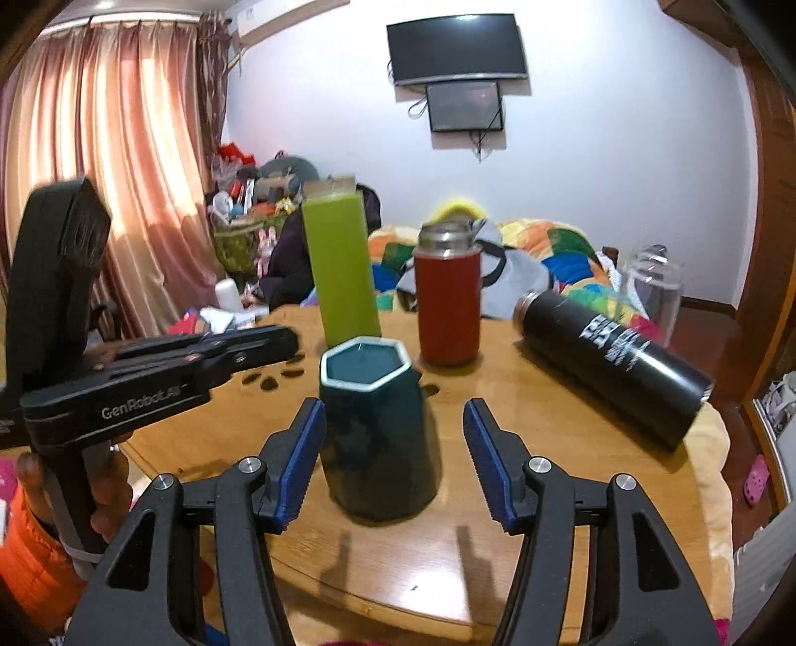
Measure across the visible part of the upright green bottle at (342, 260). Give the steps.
True span ≈ 6.1 cm
Edges: (311, 266), (369, 256)
Span in the image = √((369 − 311)² + (266 − 256)²) = 59 px
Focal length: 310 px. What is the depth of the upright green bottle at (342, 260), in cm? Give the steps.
Depth = focal length × true span / span in the image = 310 × 6.1 / 59 = 32.1 cm
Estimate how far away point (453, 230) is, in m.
0.241
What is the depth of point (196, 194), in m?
1.616
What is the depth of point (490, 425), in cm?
9.3
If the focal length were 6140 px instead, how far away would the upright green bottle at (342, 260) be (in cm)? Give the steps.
Depth = focal length × true span / span in the image = 6140 × 6.1 / 59 = 634.8 cm
